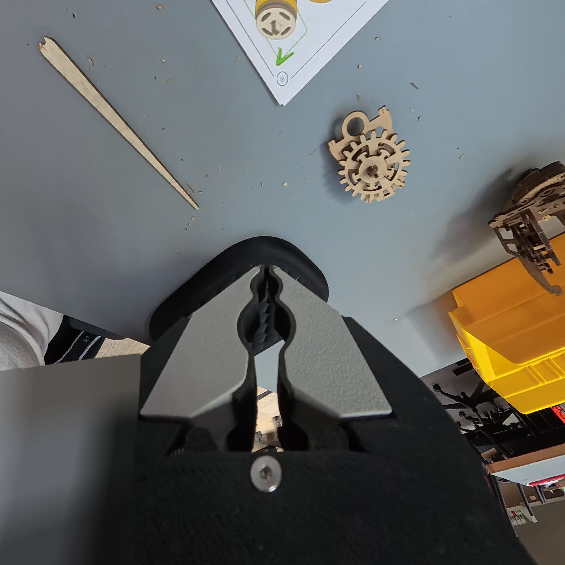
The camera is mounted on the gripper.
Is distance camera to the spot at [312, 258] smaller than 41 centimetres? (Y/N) Y
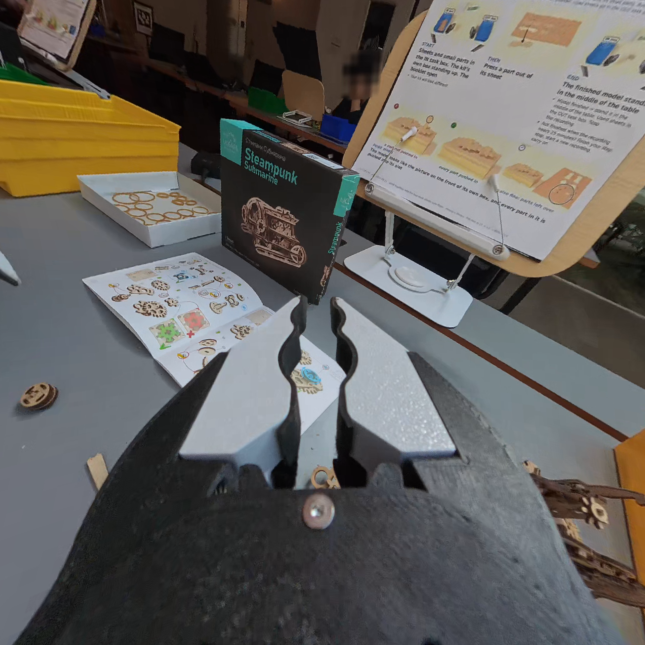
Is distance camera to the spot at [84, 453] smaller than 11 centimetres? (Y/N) N
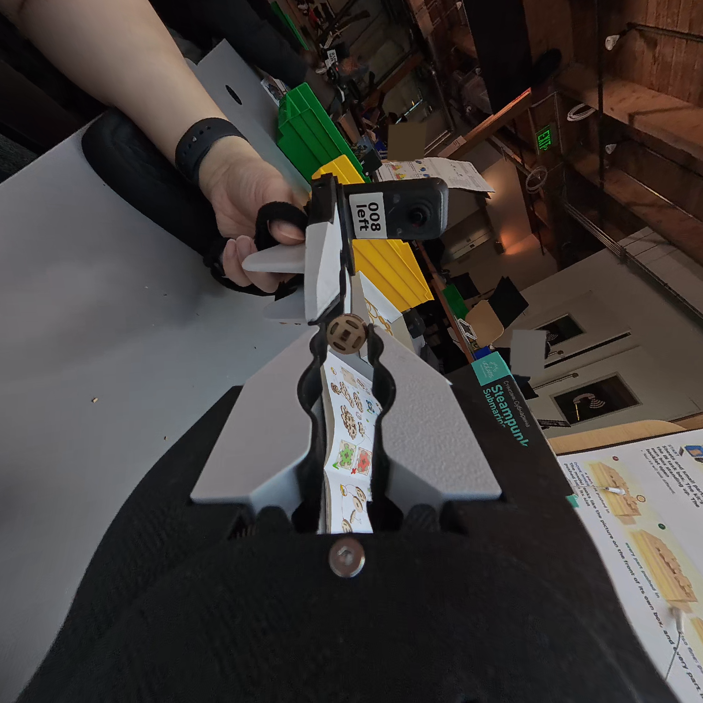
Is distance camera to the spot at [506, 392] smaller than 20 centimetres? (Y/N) N
